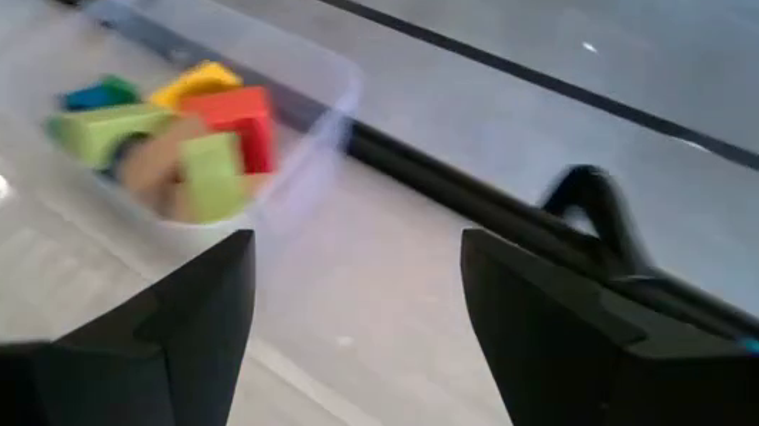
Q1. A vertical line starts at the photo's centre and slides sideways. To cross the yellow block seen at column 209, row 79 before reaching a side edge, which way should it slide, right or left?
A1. left

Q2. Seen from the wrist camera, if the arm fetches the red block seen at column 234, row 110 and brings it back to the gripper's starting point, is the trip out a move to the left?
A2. yes

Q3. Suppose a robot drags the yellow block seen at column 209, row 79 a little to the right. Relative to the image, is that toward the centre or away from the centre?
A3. toward the centre

